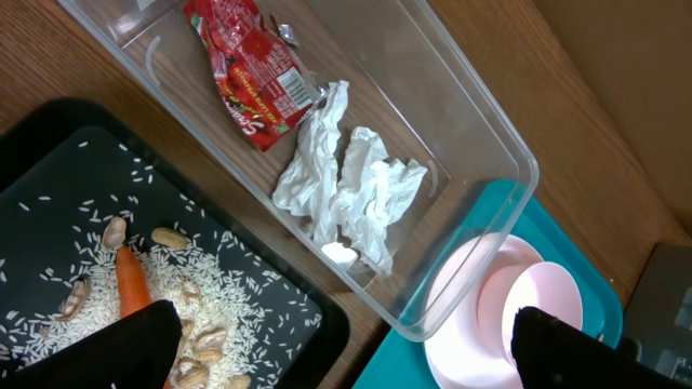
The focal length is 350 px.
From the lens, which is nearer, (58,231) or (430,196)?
(58,231)

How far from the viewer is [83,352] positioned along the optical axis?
0.064m

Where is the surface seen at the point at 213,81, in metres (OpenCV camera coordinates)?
(-0.111, -0.095, 0.291)

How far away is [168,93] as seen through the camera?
0.912ft

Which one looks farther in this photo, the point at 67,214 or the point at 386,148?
the point at 386,148

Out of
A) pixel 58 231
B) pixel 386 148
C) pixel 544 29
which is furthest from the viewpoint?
pixel 544 29

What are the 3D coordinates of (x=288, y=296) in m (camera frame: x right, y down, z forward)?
(-0.052, 0.089, 0.309)

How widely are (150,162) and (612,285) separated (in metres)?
0.590

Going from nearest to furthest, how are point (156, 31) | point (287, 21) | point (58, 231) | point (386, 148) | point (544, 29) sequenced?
1. point (58, 231)
2. point (156, 31)
3. point (287, 21)
4. point (386, 148)
5. point (544, 29)

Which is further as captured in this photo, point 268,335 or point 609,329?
point 609,329

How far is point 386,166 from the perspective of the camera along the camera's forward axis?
1.058 feet

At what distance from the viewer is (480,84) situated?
276mm

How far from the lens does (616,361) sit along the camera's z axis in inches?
2.51

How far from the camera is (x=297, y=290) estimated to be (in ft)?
1.030

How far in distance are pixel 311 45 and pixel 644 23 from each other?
1.203ft

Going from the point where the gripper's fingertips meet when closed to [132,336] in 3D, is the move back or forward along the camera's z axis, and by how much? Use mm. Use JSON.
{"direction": "back", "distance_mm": 20}

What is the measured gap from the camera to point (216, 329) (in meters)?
0.287

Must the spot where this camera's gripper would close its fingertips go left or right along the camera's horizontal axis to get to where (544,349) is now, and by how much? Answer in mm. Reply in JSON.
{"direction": "right", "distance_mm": 47}

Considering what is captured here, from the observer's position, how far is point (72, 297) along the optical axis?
0.809ft

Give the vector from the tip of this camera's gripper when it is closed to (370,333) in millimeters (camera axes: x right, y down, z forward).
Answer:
(23, 101, 247)

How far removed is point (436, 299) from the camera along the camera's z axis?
281 millimetres

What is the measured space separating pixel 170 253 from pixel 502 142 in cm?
28.8

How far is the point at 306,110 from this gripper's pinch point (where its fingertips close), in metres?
0.214

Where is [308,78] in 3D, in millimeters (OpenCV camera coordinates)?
(-31, -95, 284)

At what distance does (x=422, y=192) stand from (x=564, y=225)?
22.5 cm

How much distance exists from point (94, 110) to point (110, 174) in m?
0.048

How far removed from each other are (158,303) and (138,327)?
0.011 metres
